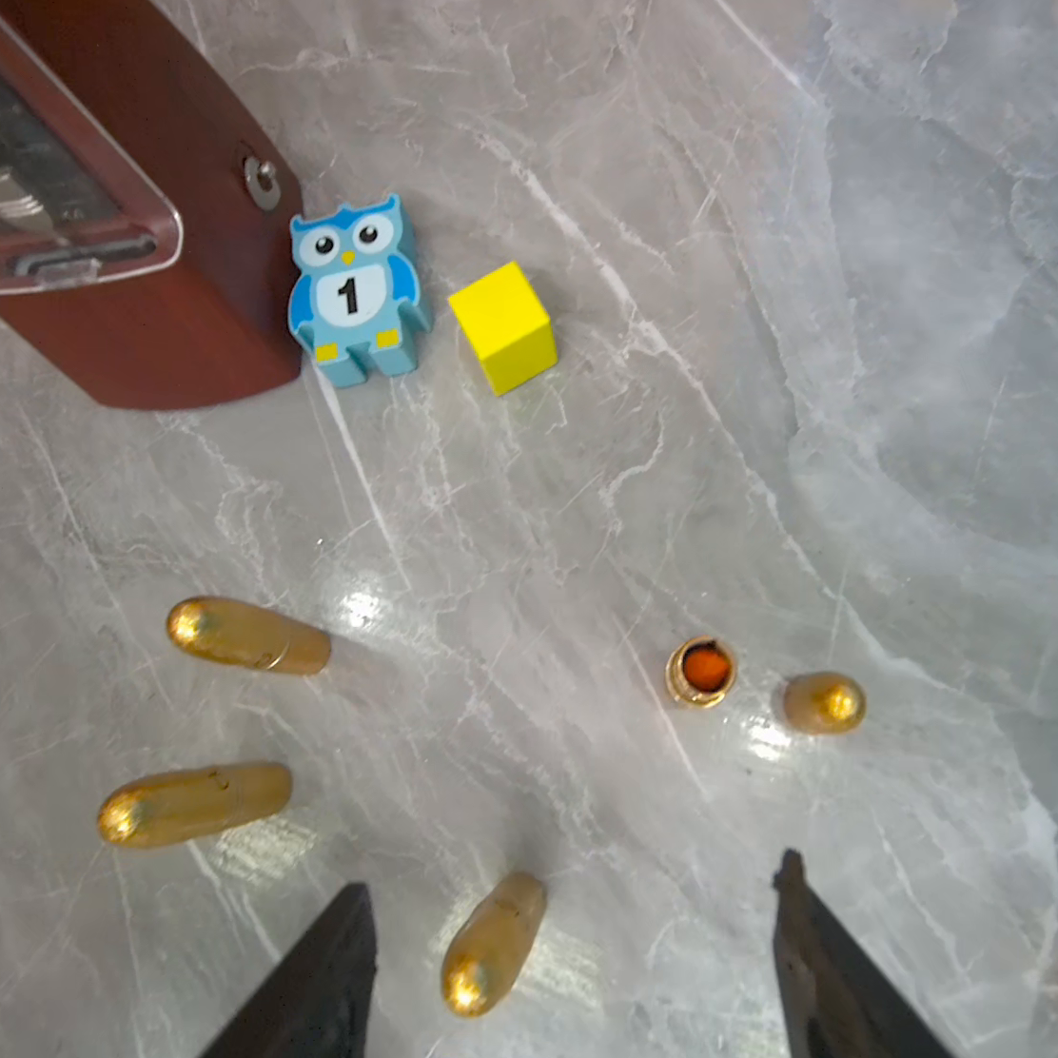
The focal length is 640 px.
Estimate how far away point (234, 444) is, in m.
0.271
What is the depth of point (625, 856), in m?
0.219
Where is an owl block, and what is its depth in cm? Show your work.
Location: (357, 298)
Edge pixels: (289, 308), (417, 279)
Size in the image = √((417 − 289)² + (308 − 279)²) = 131 px
Real size ≈ 5.4 cm
Distance from the camera = focal length × real size / size in the image = 640 × 5.4 / 131 = 26.4 cm
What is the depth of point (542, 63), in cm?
30.4
